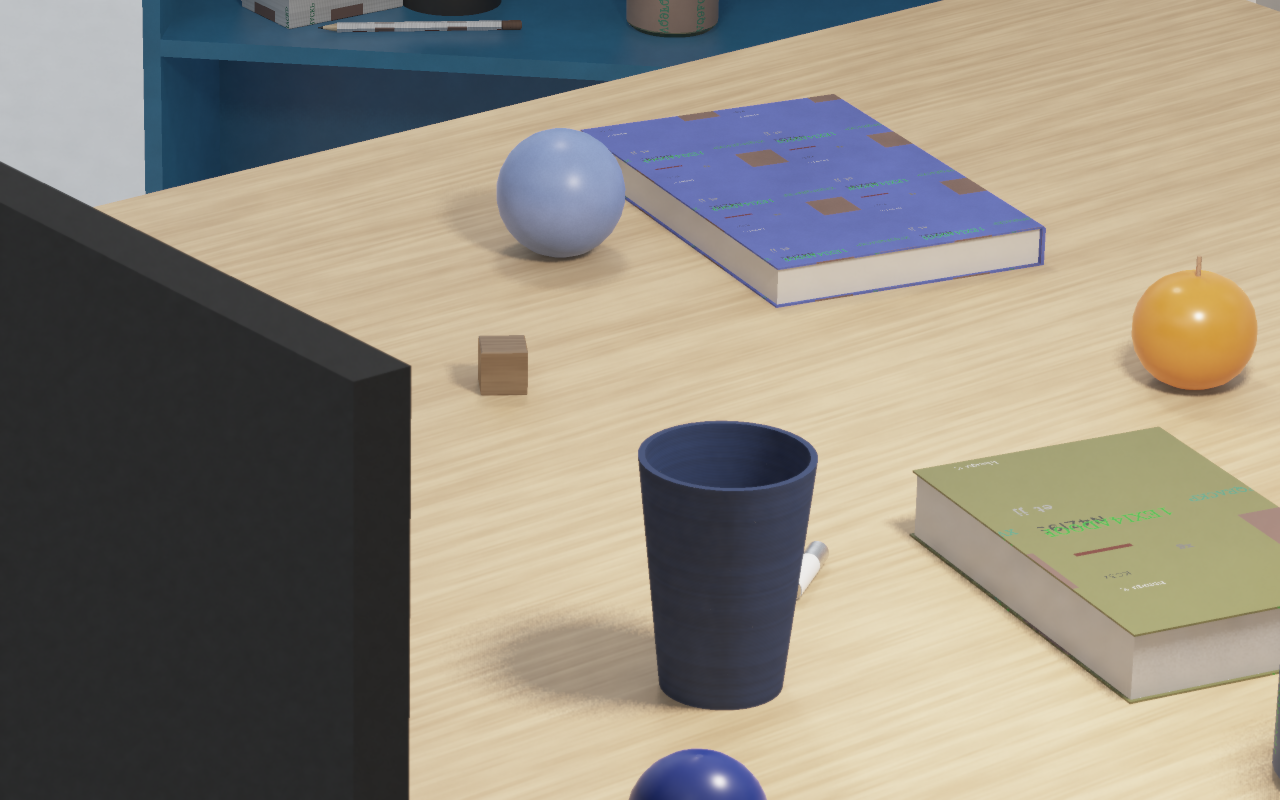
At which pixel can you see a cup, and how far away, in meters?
[724,556], 2.078 meters

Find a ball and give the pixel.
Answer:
(560, 192)

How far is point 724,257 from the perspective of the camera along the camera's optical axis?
8.514 ft

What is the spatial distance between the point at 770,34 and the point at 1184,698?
1.533m

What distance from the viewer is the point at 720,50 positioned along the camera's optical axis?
11.730 feet

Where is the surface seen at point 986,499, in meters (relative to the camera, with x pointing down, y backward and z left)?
(0.044, -2.245, -0.154)

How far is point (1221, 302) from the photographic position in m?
2.429

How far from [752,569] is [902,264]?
0.518 m

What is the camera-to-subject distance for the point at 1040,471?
2276 millimetres

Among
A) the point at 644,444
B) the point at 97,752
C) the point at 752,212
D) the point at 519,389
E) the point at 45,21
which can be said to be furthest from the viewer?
the point at 45,21

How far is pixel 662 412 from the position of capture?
2.416 m

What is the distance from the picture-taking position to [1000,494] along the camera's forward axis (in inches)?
88.60

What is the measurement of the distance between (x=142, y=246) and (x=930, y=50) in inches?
59.06

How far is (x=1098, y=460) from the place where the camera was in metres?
2.289

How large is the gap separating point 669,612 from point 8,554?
58.8 centimetres

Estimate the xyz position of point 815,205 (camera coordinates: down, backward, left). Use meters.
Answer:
(-0.101, -2.625, -0.091)

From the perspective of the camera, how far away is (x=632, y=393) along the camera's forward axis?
2.437 m

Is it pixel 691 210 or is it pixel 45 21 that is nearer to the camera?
pixel 691 210

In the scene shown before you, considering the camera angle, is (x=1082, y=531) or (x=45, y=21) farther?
(x=45, y=21)
